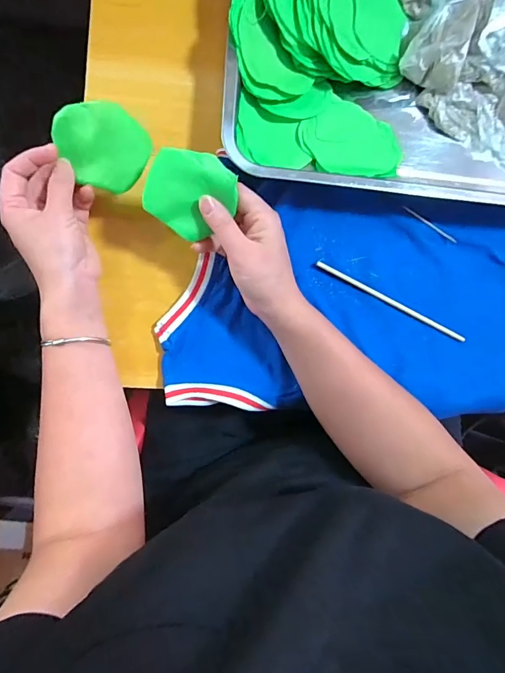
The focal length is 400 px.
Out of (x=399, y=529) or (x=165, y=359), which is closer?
(x=399, y=529)

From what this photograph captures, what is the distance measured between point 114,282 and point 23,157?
0.408 ft

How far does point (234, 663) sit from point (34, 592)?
0.436 ft

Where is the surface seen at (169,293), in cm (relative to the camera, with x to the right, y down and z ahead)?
(-8.1, -4.3, 37.9)

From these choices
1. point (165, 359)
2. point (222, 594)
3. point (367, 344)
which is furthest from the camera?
point (367, 344)

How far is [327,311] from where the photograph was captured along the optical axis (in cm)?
40.9

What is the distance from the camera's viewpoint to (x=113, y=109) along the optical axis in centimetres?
30.9

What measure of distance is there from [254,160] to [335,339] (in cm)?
18.4

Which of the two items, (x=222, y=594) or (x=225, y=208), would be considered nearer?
(x=222, y=594)

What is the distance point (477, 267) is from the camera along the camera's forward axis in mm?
433

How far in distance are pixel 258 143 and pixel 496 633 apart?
1.267 ft

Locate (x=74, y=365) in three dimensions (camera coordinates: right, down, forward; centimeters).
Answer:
(-14.6, 2.3, 32.0)

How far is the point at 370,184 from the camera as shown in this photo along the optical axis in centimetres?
36.6

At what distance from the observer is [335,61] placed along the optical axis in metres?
0.381

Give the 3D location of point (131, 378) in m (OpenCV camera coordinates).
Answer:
(-0.115, 0.039, 0.375)

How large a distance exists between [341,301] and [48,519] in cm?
32.2

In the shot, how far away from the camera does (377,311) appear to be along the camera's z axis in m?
0.416

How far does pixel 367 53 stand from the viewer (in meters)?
0.392

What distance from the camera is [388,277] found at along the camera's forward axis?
0.419 meters

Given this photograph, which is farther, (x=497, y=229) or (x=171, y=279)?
(x=497, y=229)

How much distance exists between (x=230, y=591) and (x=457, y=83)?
498mm

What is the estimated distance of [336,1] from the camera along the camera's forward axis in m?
0.374

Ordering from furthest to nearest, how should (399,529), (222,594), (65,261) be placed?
(65,261) → (399,529) → (222,594)
